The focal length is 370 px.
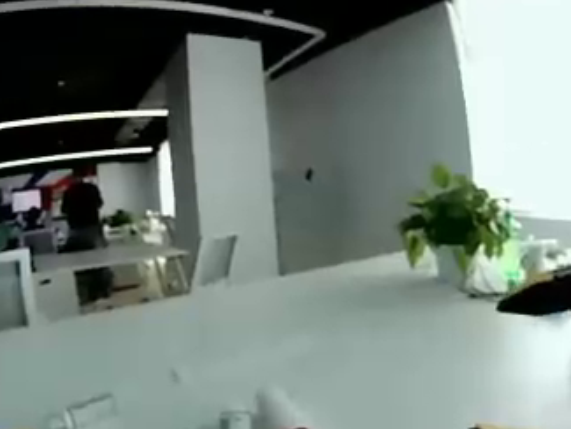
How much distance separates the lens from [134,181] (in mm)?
5414

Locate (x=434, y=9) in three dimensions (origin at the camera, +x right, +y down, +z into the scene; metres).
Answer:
(1.238, -1.728, 2.582)

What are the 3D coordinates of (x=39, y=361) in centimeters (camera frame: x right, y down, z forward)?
(-53.6, 30.3, 63.6)

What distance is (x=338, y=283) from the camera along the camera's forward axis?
120.6cm

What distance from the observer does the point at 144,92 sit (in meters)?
4.438

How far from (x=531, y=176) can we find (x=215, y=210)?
2.465 m

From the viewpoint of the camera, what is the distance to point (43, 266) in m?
2.284

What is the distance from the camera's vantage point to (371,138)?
3.259m

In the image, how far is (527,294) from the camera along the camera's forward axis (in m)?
0.204

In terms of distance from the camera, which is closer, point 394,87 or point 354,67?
point 394,87

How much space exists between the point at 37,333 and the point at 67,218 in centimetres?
368.4

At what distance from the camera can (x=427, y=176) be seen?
282.5 centimetres

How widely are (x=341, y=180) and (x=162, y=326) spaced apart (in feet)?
9.572

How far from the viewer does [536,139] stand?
2.085m

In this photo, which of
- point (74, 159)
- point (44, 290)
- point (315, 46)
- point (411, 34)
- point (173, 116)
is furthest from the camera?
point (74, 159)

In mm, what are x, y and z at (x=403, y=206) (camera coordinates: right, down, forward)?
(987, -84, 3033)

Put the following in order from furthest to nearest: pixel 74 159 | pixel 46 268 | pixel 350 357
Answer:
1. pixel 74 159
2. pixel 46 268
3. pixel 350 357

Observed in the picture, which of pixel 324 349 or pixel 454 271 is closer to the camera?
pixel 324 349

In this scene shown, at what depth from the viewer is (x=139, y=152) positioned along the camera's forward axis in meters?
5.617

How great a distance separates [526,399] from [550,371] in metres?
0.113

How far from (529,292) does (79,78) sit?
443.6 cm

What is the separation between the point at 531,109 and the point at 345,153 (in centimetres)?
183.4

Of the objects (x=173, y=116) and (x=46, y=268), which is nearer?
(x=46, y=268)
